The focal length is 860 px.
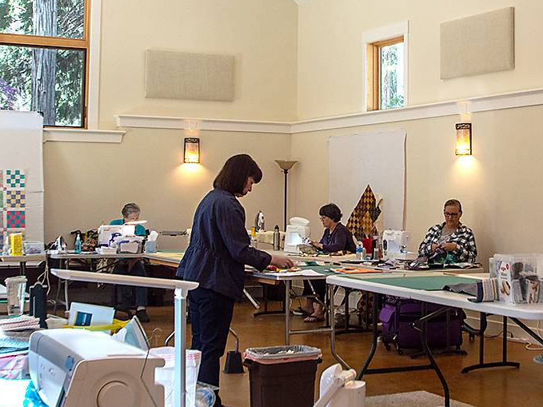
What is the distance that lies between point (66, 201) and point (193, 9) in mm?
2746

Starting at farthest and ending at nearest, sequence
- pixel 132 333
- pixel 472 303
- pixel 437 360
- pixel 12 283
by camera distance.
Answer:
pixel 437 360
pixel 12 283
pixel 472 303
pixel 132 333

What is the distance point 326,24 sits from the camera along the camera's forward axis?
1031 centimetres

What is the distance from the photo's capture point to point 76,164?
10236 millimetres

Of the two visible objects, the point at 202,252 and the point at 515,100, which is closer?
the point at 202,252

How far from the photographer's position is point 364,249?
8664 millimetres

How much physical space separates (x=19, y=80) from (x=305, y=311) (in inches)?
167

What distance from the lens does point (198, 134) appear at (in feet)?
34.8

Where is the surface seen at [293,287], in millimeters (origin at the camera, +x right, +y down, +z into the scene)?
(250, 927, 9443)

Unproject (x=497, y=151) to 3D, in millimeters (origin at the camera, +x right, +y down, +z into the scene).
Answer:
(2051, -475, 7622)

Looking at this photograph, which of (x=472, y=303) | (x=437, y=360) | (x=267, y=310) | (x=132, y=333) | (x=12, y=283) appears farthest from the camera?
(x=267, y=310)

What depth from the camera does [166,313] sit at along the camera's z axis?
31.4 ft

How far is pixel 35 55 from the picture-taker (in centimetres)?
1030

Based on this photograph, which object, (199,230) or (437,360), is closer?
(199,230)

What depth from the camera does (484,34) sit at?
304 inches

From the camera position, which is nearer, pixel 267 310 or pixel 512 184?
pixel 512 184

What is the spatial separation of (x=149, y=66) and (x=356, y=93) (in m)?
2.51

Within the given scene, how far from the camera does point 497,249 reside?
25.0 ft

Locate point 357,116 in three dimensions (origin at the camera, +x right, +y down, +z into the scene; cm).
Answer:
(96, -97, 954)

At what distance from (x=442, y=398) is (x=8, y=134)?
6438mm

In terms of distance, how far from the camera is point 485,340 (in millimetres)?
7413

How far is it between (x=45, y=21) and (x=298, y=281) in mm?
4282

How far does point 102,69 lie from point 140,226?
83.6 inches
